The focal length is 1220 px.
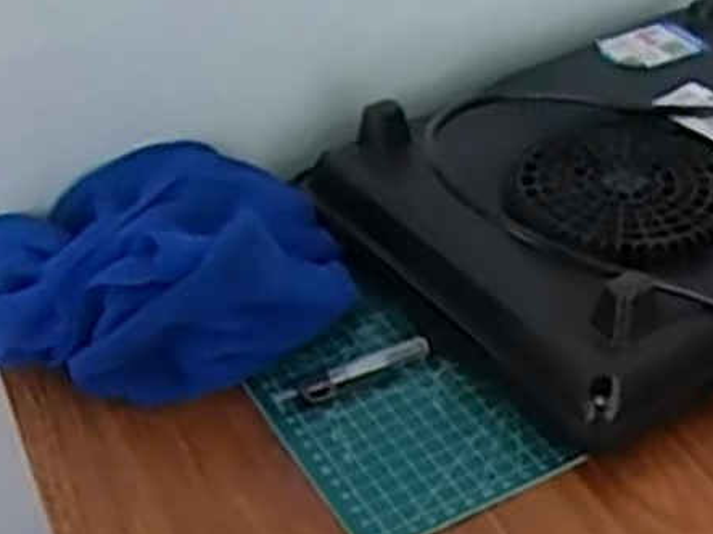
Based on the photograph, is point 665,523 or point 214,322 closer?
point 665,523

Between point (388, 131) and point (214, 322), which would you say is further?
point (388, 131)

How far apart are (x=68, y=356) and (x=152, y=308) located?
0.067m

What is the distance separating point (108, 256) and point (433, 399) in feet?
0.608

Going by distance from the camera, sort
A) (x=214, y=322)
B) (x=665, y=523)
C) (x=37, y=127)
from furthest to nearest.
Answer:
(x=37, y=127) → (x=214, y=322) → (x=665, y=523)

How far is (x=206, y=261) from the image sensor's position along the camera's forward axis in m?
0.610

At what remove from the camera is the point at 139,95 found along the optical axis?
0.712 m

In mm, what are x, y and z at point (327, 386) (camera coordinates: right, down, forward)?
(-14, 60, 616)

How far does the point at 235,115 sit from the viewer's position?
796mm

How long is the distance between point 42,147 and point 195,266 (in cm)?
17.2

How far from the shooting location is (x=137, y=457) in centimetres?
59.8

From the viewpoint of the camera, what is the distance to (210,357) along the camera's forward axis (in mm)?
632

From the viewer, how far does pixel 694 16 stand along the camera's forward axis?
0.811 m

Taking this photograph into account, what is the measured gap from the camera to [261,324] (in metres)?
0.632

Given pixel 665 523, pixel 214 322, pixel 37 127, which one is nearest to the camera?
pixel 665 523

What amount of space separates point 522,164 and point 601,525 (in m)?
0.212

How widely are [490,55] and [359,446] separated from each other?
0.371m

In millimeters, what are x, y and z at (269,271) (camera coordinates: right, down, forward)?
(-44, 2, 623)

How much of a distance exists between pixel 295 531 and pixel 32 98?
0.892 ft

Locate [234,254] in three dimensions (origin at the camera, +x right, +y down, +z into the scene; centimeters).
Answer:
(-6.0, -0.6, 61.1)

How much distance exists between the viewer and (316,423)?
60.8 cm

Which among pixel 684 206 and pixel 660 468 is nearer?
pixel 660 468

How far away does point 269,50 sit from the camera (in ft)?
2.412
